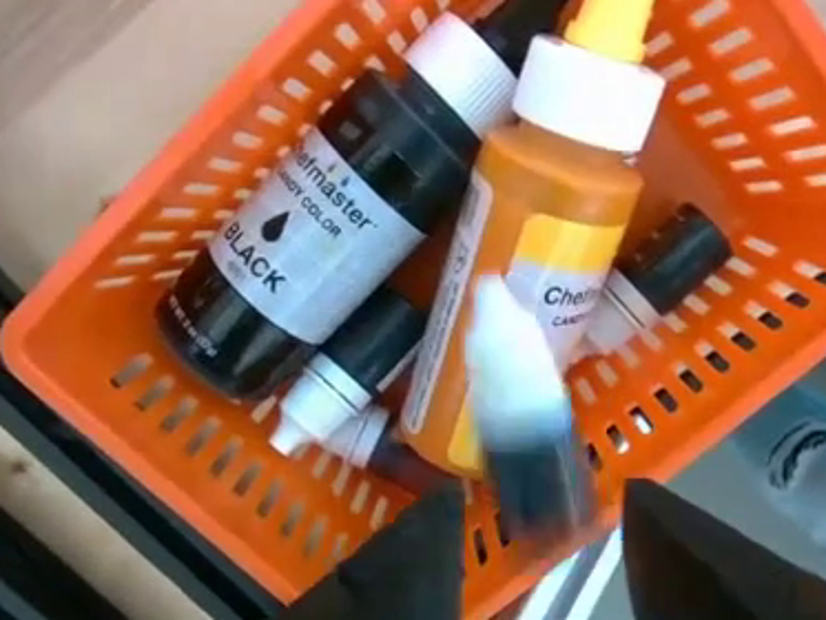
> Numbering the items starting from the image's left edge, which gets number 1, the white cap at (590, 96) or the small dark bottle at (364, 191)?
the small dark bottle
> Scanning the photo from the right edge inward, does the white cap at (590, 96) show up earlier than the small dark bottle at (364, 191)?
yes
